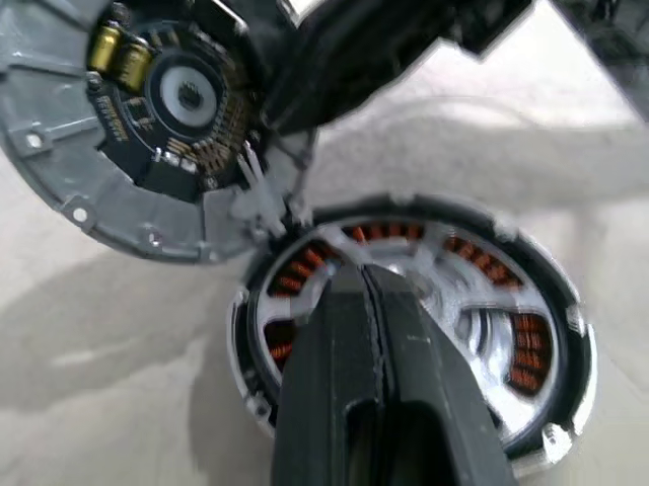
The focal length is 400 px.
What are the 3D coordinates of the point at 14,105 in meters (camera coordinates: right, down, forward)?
(-0.060, -0.028, 0.077)

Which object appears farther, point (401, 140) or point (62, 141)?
point (401, 140)

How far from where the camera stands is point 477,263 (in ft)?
0.384

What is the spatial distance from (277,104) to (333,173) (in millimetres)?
75

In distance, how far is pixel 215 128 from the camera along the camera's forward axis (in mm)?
108

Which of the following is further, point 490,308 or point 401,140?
point 401,140

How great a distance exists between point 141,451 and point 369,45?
0.385ft

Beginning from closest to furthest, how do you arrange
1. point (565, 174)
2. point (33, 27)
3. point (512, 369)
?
1. point (33, 27)
2. point (512, 369)
3. point (565, 174)

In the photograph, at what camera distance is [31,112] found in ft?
0.263

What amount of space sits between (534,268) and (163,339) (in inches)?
4.43

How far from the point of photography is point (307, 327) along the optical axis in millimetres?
76

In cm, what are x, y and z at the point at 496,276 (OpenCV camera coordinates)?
(5.1, 0.9, 11.4)

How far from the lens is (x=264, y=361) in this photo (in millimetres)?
105

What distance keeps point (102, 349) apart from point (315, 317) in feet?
0.271

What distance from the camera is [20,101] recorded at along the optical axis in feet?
0.256

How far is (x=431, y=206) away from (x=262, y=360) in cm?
6.8

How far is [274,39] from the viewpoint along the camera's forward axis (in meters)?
0.101

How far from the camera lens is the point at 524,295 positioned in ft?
0.358

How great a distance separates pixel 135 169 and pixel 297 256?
0.050 meters

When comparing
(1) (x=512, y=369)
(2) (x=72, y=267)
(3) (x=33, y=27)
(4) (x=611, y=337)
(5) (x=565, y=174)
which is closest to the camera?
(3) (x=33, y=27)

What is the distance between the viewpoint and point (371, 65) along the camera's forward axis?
106mm

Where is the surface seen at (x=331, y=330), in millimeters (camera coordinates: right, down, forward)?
(2, 14, 67)

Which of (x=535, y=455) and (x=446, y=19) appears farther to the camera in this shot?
(x=446, y=19)
